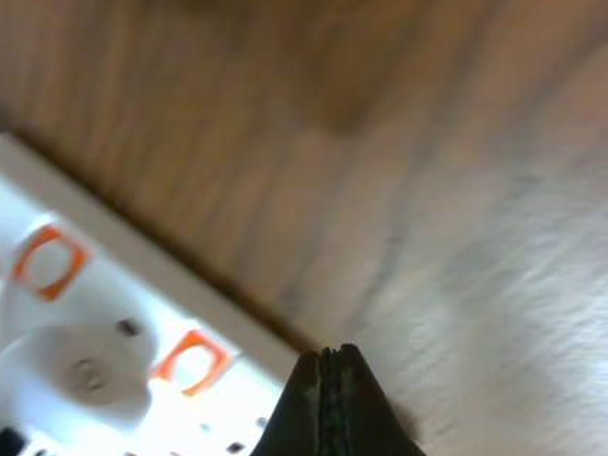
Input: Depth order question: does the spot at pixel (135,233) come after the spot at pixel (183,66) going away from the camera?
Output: Yes
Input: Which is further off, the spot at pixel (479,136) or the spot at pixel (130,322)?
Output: The spot at pixel (130,322)
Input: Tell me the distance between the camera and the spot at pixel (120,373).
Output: 13.6 centimeters
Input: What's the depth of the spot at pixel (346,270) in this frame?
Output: 15.0 centimeters
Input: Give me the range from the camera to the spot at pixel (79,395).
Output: 12.5 centimeters
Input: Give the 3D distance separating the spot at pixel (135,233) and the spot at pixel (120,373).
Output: 4.6 centimeters
